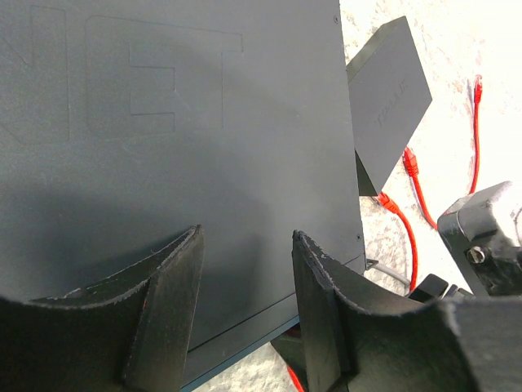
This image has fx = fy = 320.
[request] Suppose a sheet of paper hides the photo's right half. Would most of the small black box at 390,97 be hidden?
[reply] yes
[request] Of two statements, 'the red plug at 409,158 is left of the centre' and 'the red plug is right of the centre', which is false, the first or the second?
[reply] the first
